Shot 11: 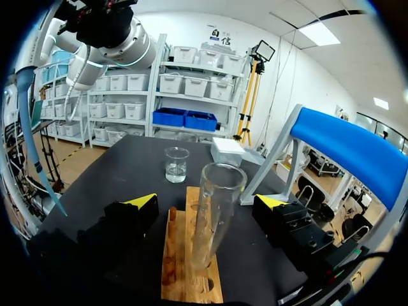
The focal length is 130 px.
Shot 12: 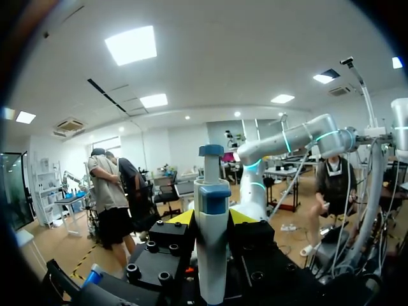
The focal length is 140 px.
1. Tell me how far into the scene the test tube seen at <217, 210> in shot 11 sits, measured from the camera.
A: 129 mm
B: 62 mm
B: 62 mm
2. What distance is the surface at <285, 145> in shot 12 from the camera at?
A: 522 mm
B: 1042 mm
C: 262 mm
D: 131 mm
A: 522 mm
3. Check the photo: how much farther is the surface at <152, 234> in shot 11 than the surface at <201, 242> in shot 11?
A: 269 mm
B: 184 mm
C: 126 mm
C: 126 mm
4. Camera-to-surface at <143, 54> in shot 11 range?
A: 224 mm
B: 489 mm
A: 224 mm
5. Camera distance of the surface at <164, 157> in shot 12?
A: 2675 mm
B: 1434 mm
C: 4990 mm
C: 4990 mm
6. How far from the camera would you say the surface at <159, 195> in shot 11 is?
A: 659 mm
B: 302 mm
B: 302 mm
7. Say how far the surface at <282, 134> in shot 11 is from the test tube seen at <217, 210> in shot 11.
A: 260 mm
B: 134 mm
A: 260 mm
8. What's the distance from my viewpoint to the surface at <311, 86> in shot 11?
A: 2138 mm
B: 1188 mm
A: 2138 mm
